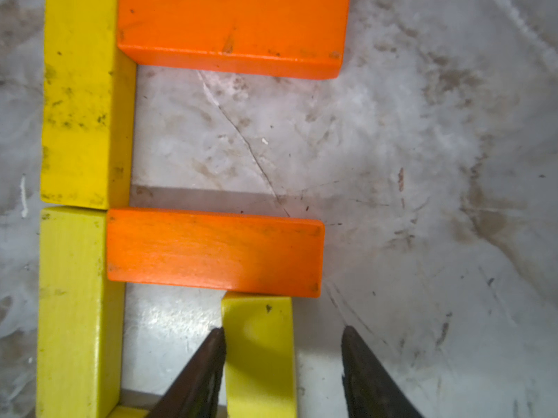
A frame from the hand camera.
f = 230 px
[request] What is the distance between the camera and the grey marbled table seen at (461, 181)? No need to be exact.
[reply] 100 millimetres
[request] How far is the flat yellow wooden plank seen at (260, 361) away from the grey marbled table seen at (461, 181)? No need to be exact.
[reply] 110 millimetres
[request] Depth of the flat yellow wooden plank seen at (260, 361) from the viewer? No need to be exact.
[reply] 94 millimetres
